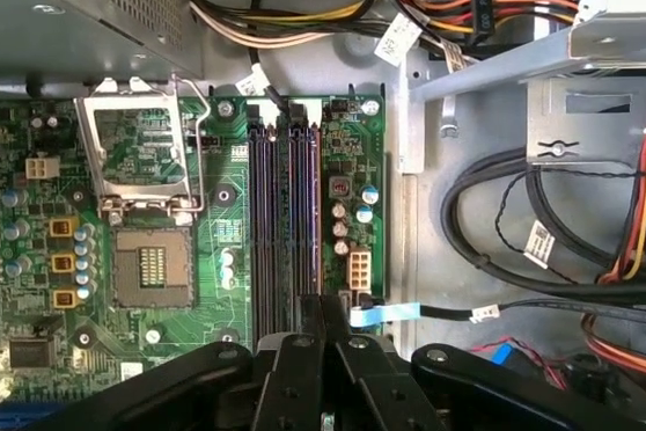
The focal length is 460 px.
### teleop here, will the empty processor socket at (153, 267) fit between the pads at 2 in open?
Yep

### depth of the empty processor socket at (153, 267)
No need to be exact. Tell me briefly.
Roughly 9 in from the viewpoint.

